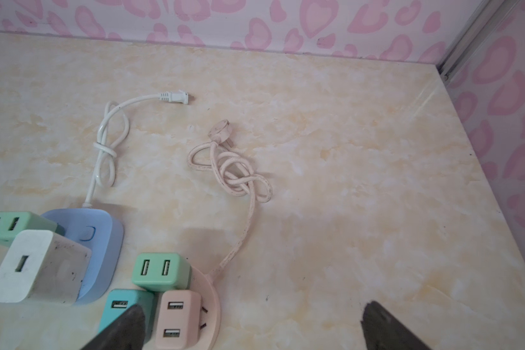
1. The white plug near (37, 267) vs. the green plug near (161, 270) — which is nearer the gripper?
green plug
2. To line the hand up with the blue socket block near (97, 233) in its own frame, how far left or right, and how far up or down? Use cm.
17.7 left, 6.2 down
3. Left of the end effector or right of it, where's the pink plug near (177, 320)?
left
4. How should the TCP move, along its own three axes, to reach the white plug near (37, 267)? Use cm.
17.6 left, 4.3 down, 7.3 forward
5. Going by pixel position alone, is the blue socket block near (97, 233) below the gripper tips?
no
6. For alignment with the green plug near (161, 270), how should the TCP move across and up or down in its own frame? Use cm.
7.8 left, 5.2 down
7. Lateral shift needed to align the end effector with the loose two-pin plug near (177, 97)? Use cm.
12.2 left
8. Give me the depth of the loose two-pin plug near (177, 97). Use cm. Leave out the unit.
35.9
